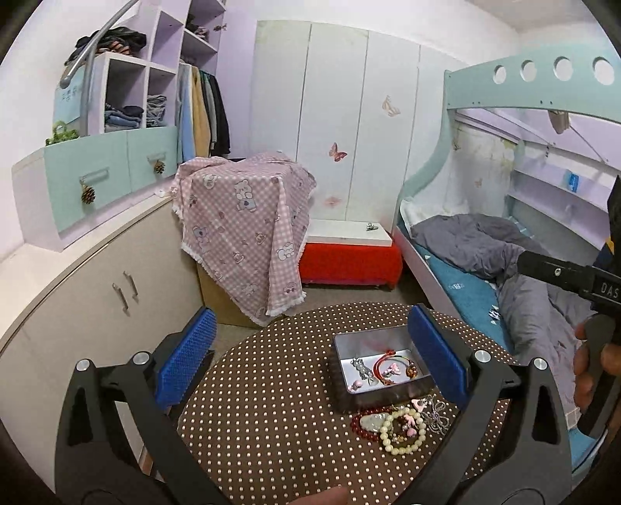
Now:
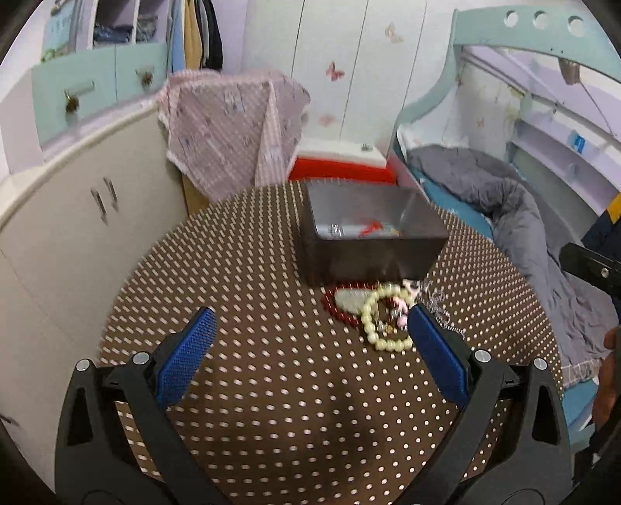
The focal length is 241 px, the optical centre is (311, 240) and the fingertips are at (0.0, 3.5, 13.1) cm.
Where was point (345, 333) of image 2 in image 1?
[368, 446]
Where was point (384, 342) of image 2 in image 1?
[397, 450]
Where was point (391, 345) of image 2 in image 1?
[402, 451]
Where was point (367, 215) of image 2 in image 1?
[381, 345]
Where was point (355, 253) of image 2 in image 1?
[374, 394]
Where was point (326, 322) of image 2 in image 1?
[355, 440]
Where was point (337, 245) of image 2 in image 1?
[361, 394]
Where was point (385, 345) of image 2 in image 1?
[398, 451]
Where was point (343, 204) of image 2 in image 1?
[361, 340]
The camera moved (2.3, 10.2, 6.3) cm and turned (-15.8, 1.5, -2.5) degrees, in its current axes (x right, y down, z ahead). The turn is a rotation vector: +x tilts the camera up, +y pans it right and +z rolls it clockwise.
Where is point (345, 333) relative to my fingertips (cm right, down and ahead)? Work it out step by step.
In image 1: (368, 446)
Lens distortion: too large to triangulate
Estimated depth ≈ 19.7 cm
Right of the camera ≈ 2.9 cm
Down from the camera ≈ 8.1 cm
From the fingertips = (right, down, depth) - fingertips = (2.9, 8.1, 19.7) - (0.0, 3.5, 13.1) = (2.9, 4.6, 6.6) cm
Between the fingers? no
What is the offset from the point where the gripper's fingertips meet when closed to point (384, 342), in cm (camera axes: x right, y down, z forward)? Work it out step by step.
In image 1: (397, 450)
Lens distortion: too large to triangulate
Estimated depth ≈ 18.0 cm
Right of the camera ≈ 6.0 cm
Down from the camera ≈ 8.5 cm
From the fingertips = (right, down, depth) - fingertips = (6.0, 8.5, 18.0) - (0.0, 3.5, 13.1) = (6.0, 5.0, 4.9) cm
Between the fingers? no
